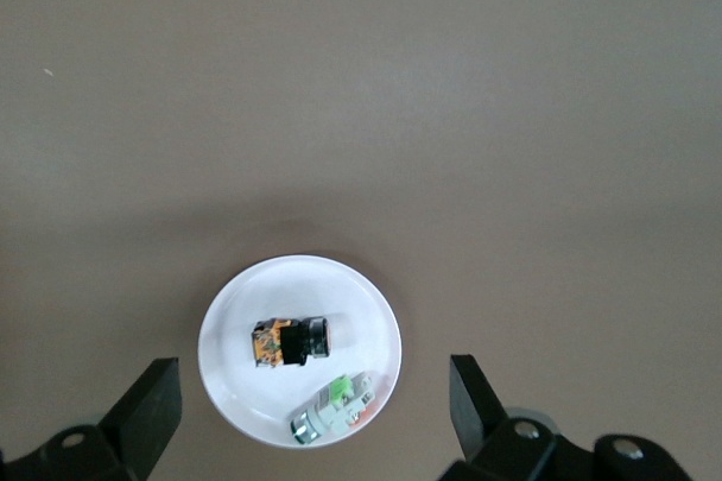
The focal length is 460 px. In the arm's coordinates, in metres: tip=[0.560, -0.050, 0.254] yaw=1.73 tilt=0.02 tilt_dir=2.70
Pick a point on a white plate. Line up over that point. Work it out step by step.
White plate: at (292, 285)
Spot straight below the gripper: (326, 236)
Gap right in the picture ~ -0.033 m
Gap up in the picture ~ -0.045 m
Picture right, in the arm's axes = (cos(yaw), sin(yaw)) = (cos(1.73), sin(1.73)) = (-0.159, 0.987)
Picture up, in the arm's axes = (-sin(yaw), cos(yaw)) = (-0.987, -0.159)
Move = gap right * picture right + gap up * picture up = -0.033 * (-0.159, 0.987) + (-0.045) * (-0.987, -0.159) = (0.050, -0.025) m
Target = tip + move = (0.560, -0.050) + (0.050, -0.025) = (0.610, -0.075) m
Length of the move = sqrt(0.050**2 + (-0.025)**2) = 0.056 m
Lined up before the move (within 0.02 m)? 0.056 >= 0.02, so no
